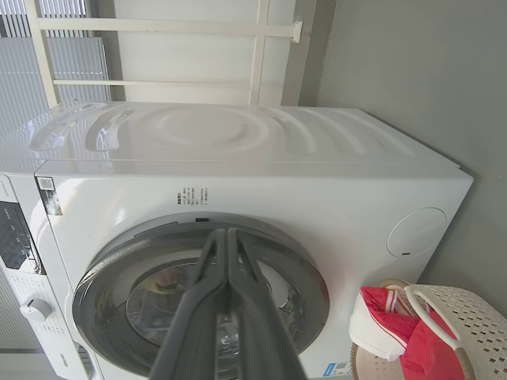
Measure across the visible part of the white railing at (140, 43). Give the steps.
Actual span ≈ 76.7 cm
Opposite edges: (33, 43), (264, 43)
Span in pixels = 264 - 33 = 231 px
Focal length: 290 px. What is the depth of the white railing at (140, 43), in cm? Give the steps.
Distance = focal length * actual span / span in pixels = 290 * 76.7 / 231 = 96.3 cm
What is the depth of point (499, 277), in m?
0.413
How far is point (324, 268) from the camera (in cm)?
51.1
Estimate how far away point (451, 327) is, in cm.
36.2
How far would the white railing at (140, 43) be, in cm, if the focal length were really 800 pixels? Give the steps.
Distance = focal length * actual span / span in pixels = 800 * 76.7 / 231 = 265.6 cm
